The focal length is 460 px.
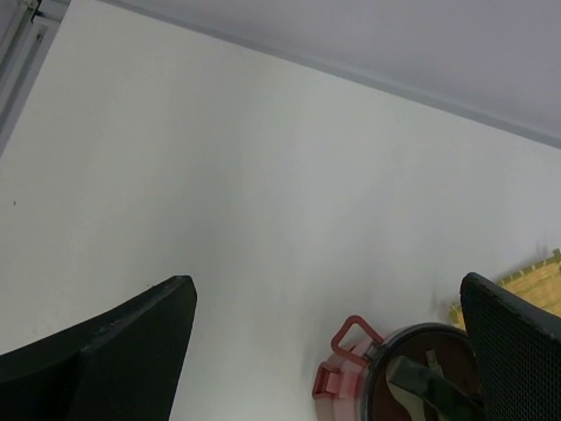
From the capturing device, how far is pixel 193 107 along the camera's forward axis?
0.622 meters

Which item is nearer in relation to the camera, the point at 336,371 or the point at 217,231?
the point at 336,371

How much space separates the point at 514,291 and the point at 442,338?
27.9 centimetres

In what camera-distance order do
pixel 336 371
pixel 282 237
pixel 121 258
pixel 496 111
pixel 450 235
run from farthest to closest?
1. pixel 496 111
2. pixel 450 235
3. pixel 282 237
4. pixel 121 258
5. pixel 336 371

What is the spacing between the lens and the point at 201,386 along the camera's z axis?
0.515 metres

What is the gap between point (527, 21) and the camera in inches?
21.11

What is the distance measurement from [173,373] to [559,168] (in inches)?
29.81

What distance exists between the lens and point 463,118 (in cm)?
69.9

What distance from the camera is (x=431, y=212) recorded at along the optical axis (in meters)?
0.638

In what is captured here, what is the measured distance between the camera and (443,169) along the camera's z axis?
66.5cm

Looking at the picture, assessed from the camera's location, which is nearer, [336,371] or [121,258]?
[336,371]

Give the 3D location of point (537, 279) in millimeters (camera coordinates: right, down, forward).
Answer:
(368, 99, 625)

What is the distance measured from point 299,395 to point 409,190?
12.29 inches

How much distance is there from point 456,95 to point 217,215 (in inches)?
15.85

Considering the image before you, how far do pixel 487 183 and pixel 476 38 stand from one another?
0.212 m

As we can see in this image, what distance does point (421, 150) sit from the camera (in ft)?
2.190

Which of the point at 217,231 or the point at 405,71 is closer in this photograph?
the point at 217,231

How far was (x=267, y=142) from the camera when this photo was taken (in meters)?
0.626

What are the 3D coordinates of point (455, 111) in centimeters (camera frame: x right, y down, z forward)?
(27.2, -15.4, 70.0)

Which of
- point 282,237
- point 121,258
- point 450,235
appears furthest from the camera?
point 450,235

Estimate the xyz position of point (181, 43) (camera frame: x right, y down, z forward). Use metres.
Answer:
(-0.134, -0.228, 0.650)

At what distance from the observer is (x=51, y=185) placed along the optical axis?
55.7 centimetres

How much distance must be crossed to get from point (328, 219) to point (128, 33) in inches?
14.36
